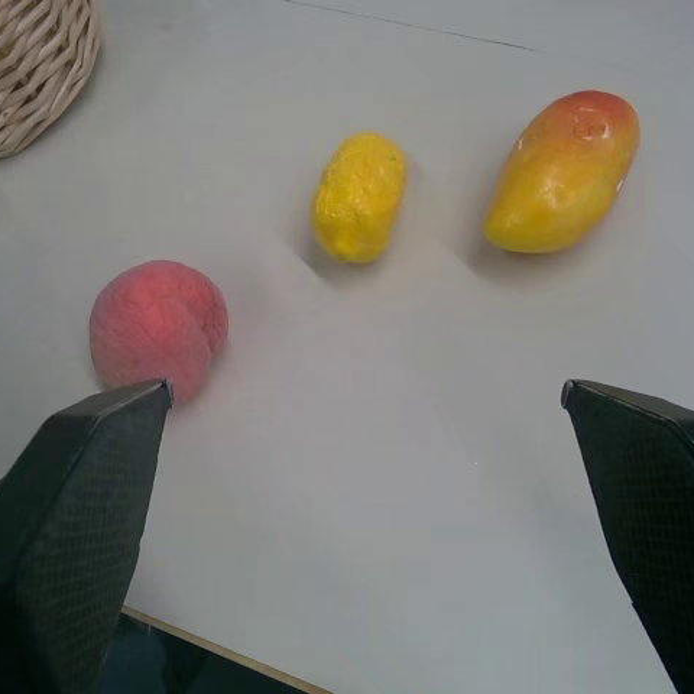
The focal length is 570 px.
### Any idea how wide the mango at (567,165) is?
5.5 cm.

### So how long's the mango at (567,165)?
9.1 cm.

